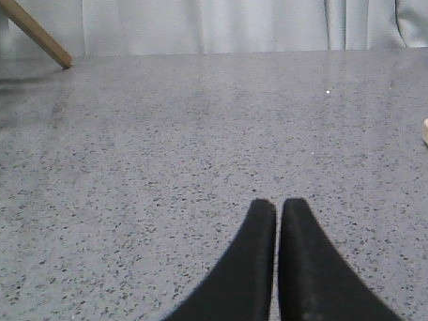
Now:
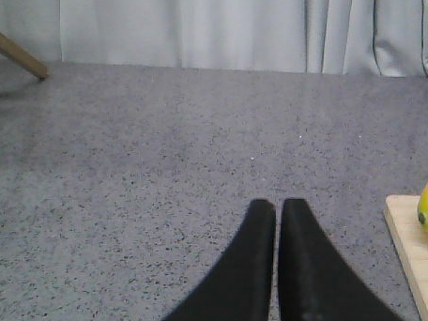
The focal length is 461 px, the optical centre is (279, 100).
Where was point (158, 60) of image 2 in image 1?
[179, 48]
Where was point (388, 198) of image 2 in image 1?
[426, 120]
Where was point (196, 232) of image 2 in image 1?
[224, 162]
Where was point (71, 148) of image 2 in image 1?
[94, 111]
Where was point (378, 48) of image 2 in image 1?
[401, 19]
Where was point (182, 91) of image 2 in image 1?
[204, 68]
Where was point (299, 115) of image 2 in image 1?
[325, 78]
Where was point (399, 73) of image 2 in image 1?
[425, 44]
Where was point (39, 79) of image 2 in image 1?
[63, 67]
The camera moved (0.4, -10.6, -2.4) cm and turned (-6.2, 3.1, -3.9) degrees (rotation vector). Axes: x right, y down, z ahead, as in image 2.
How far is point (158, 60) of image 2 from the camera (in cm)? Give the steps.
Match in image 1: (179, 48)
Lens distortion: small
With the camera's turn undone = (179, 48) rotated by (6.2, -3.1, 3.9) degrees = (156, -12)
Shift in y = -12 - 60 = -72 px
Pixels from centre = -12 - 100 = -112 px
Depth = (focal length × move down - pixels from centre × move ahead) / shift = (461 × (-10.6) - (-112) × (-2.4)) / (-72) = (-4886.6 - 268.8) / (-72) = -5155.4 / (-72) = 71.6 cm
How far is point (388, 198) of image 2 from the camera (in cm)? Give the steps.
Match in image 1: (426, 120)
Lens distortion: small
With the camera's turn undone = (426, 120) rotated by (6.2, -3.1, 3.9) degrees = (399, 79)
Shift in y = 79 - 198 = -119 px
Pixels from centre = 79 - 100 = -21 px
Depth = (focal length × move down - pixels from centre × move ahead) / shift = (461 × (-10.6) - (-21) × (-2.4)) / (-119) = (-4886.6 - 50.4) / (-119) = -4937 / (-119) = 41.5 cm
